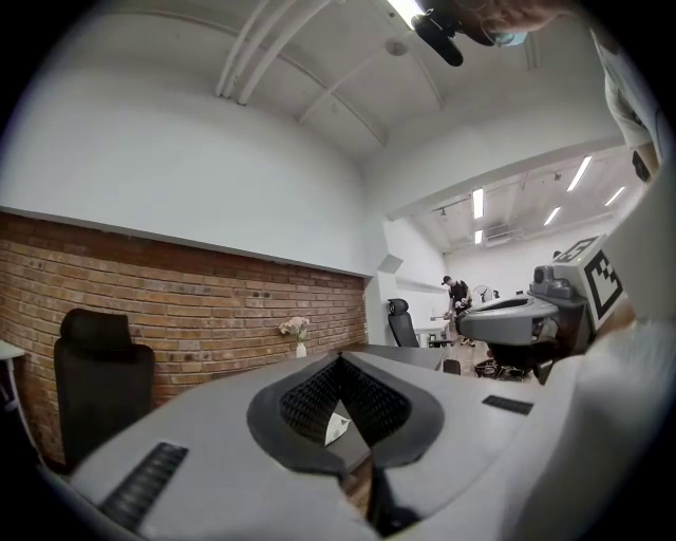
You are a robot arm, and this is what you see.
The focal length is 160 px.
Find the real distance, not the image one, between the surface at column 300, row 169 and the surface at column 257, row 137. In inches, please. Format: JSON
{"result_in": 18}
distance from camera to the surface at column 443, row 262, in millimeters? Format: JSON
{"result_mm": 5143}
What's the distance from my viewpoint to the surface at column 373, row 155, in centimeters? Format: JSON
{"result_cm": 203}
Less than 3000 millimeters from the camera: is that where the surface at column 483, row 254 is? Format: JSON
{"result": false}
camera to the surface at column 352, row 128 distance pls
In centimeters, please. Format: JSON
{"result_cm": 162}
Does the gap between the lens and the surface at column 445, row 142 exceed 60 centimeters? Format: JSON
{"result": true}
